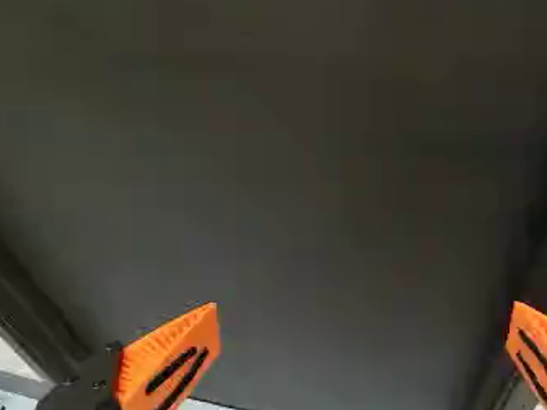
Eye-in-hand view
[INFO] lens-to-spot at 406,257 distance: 49.3 centimeters
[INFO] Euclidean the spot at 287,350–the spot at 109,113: 49.4 centimeters
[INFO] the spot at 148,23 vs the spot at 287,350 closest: the spot at 148,23
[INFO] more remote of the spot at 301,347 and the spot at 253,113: the spot at 301,347
